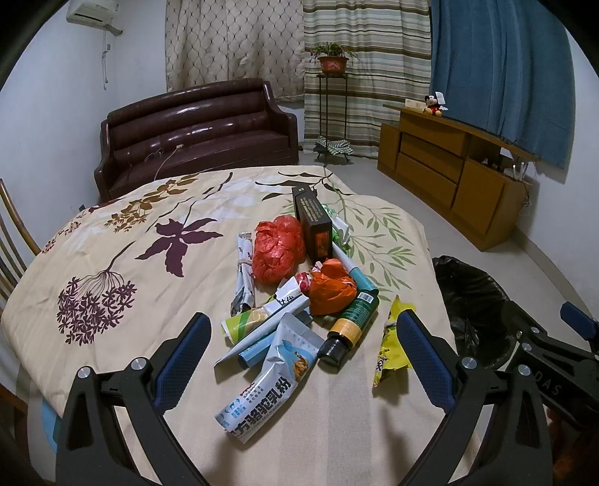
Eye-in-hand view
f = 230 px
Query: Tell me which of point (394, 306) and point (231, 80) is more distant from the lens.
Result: point (231, 80)
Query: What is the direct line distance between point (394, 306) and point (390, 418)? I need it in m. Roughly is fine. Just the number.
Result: 0.10
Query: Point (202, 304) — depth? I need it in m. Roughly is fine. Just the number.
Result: 0.20
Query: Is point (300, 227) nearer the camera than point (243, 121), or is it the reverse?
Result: point (300, 227)
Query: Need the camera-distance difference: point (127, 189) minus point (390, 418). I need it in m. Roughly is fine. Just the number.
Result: 1.23
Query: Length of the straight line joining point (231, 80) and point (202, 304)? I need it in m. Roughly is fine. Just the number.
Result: 2.57
